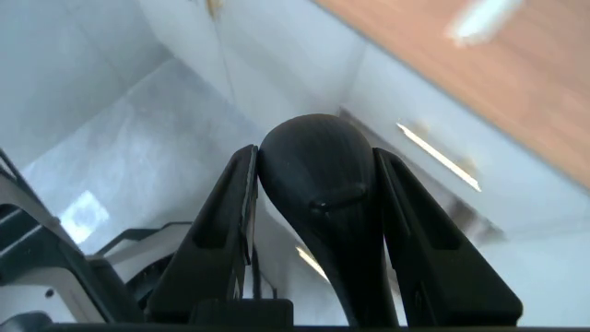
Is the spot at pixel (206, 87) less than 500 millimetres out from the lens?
no
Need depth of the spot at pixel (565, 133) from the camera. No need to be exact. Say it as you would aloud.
three hundred seventy-three millimetres
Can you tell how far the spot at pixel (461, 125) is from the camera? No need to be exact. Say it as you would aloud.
four hundred four millimetres
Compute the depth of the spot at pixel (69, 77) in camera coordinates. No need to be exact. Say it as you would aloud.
one thousand ten millimetres
